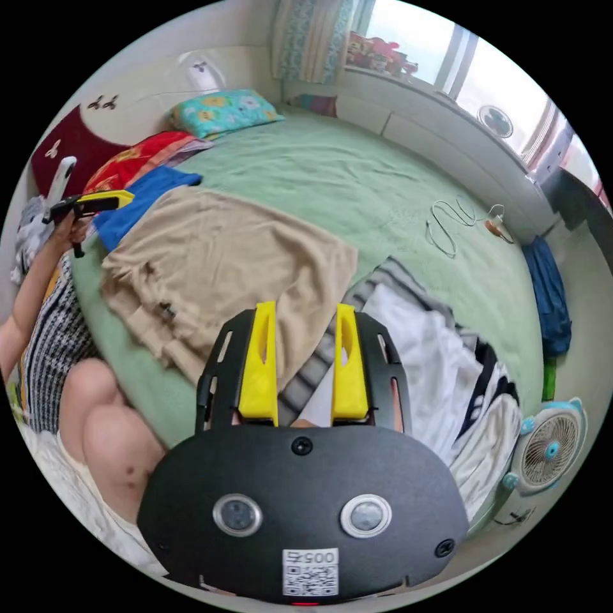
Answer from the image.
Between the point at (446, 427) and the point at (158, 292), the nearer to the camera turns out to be the point at (446, 427).
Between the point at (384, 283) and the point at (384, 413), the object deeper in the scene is the point at (384, 283).
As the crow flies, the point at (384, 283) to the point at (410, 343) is 0.092 meters.
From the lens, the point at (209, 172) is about 0.377 meters away.
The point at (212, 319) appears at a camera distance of 0.240 meters.
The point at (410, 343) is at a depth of 0.192 meters.
